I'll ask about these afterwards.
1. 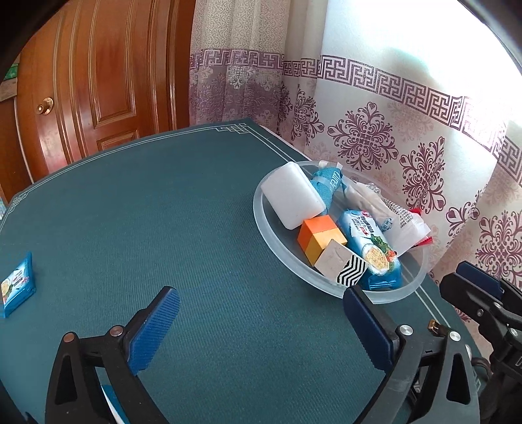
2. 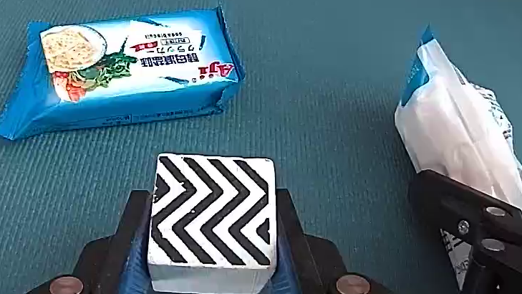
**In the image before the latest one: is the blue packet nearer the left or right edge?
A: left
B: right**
B: right

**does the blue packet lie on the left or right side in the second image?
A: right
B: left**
B: left

